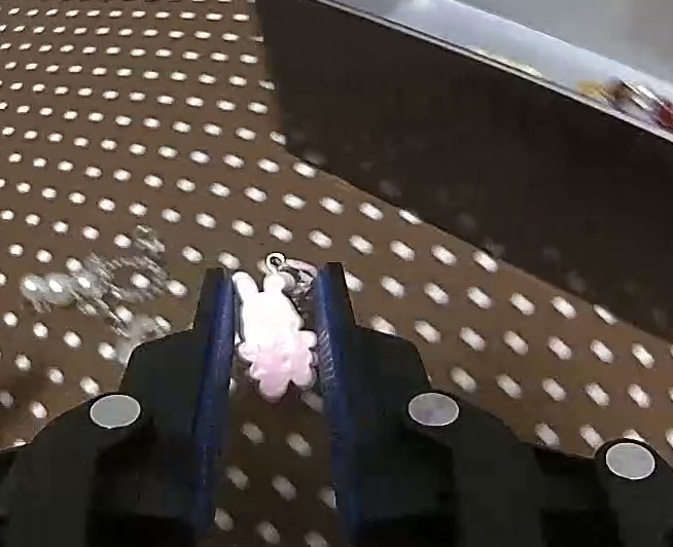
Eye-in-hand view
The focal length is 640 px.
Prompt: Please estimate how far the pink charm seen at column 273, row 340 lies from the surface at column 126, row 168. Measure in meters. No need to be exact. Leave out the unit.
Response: 0.11

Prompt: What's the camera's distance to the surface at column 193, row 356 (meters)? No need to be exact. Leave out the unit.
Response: 0.09

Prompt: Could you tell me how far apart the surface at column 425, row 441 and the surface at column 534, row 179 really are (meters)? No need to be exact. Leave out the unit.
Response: 0.08

